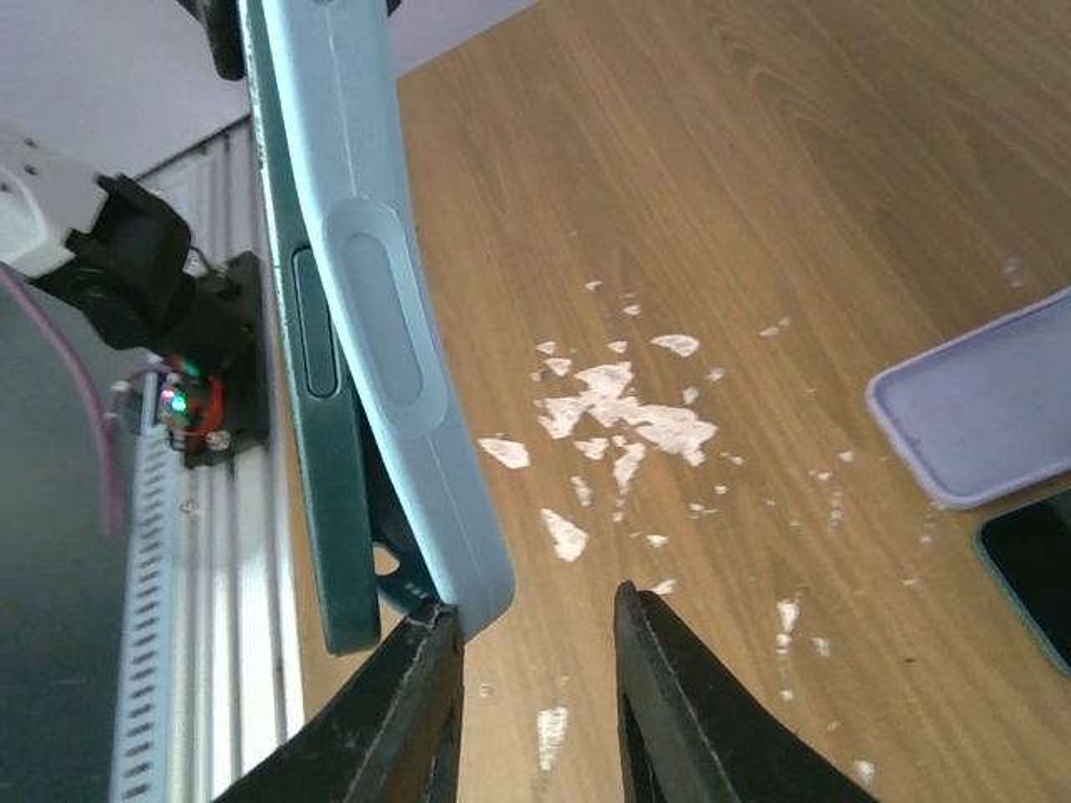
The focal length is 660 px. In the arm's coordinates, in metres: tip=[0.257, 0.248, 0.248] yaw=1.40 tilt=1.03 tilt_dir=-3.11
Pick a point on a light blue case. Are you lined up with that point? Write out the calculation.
Light blue case: at (402, 368)
Where the gripper would land if it went straight down: (541, 629)
Gap right in the image ≈ -0.003 m
Gap up in the image ≈ 0.021 m
Image right, in the arm's axes = (cos(yaw), sin(yaw)) = (cos(1.40), sin(1.40)) = (0.170, 0.985)
Image up, in the arm's axes = (-sin(yaw), cos(yaw)) = (-0.985, 0.170)
Move = gap right · image right + gap up · image up = -0.003 · (0.170, 0.985) + 0.021 · (-0.985, 0.170) = (-0.021, 0.001) m
New position = tip + move = (0.257, 0.248) + (-0.021, 0.001) = (0.236, 0.249) m
Length of the move = √((-0.021)² + 0.001²) = 0.021 m
Lined up (within 0.02 m)? 0.021 ≥ 0.02, so no
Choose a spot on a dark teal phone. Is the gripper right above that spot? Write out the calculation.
Dark teal phone: at (318, 434)
Where the gripper would land if it went straight down: (541, 629)
Gap right in the image ≈ -0.013 m
Gap up in the image ≈ 0.014 m
Image right, in the arm's axes = (cos(yaw), sin(yaw)) = (cos(1.40), sin(1.40)) = (0.170, 0.985)
Image up, in the arm's axes = (-sin(yaw), cos(yaw)) = (-0.985, 0.170)
Move = gap right · image right + gap up · image up = -0.013 · (0.170, 0.985) + 0.014 · (-0.985, 0.170) = (-0.016, -0.010) m
New position = tip + move = (0.257, 0.248) + (-0.016, -0.010) = (0.241, 0.238) m
Length of the move = √((-0.016)² + (-0.010)²) = 0.019 m
Lined up (within 0.02 m)? 0.019 < 0.02, so yes
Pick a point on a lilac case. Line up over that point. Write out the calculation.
Lilac case: at (988, 410)
Where the gripper would land if it went straight down: (541, 629)
Gap right in the image ≈ 0.150 m
Gap up in the image ≈ 0.133 m
Image right, in the arm's axes = (cos(yaw), sin(yaw)) = (cos(1.40), sin(1.40)) = (0.170, 0.985)
Image up, in the arm's axes = (-sin(yaw), cos(yaw)) = (-0.985, 0.170)
Move = gap right · image right + gap up · image up = 0.150 · (0.170, 0.985) + 0.133 · (-0.985, 0.170) = (-0.106, 0.170) m
New position = tip + move = (0.257, 0.248) + (-0.106, 0.170) = (0.151, 0.418) m
Length of the move = √((-0.106)² + 0.170²) = 0.200 m
Already lined up (within 0.02 m)? 0.200 ≥ 0.02, so no
